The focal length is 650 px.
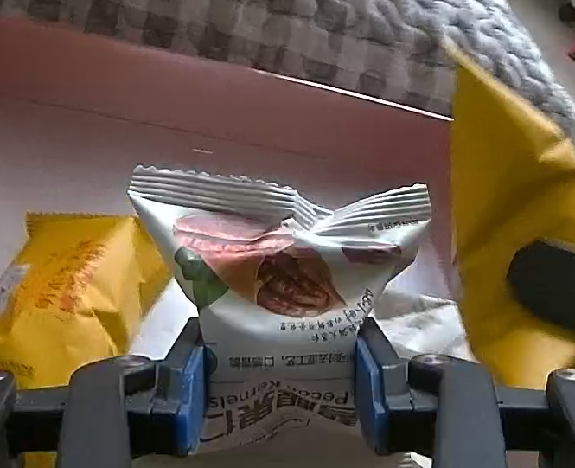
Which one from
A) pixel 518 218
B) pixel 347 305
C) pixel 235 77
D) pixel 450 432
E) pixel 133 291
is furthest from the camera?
pixel 235 77

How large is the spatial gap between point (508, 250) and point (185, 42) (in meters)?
0.213

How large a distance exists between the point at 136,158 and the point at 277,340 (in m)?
0.184

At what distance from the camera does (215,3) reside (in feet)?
1.048

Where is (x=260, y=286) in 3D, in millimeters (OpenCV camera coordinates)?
(-6, 11, 139)

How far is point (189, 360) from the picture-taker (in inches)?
4.78

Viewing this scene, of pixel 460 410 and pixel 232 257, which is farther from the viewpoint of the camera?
pixel 232 257

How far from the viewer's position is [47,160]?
0.274 m

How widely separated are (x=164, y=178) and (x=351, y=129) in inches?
7.51

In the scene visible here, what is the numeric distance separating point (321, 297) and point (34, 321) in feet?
0.271

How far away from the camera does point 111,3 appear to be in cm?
30.3

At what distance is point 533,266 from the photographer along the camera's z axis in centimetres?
16.7

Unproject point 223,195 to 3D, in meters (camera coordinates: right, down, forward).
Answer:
(-0.015, -0.009, 0.151)

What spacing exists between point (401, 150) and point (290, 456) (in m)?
0.227

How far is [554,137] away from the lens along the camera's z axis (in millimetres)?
172

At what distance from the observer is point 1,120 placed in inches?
10.82

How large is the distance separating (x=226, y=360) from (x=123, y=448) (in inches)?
2.32

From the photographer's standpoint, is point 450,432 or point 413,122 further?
point 413,122

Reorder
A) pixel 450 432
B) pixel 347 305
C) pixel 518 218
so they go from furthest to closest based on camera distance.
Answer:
1. pixel 518 218
2. pixel 347 305
3. pixel 450 432

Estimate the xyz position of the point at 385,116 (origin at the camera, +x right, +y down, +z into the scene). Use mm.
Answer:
(50, -60, 325)

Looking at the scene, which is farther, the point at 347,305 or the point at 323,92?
the point at 323,92

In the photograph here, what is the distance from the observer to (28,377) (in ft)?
0.511

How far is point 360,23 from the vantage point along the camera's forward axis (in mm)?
348
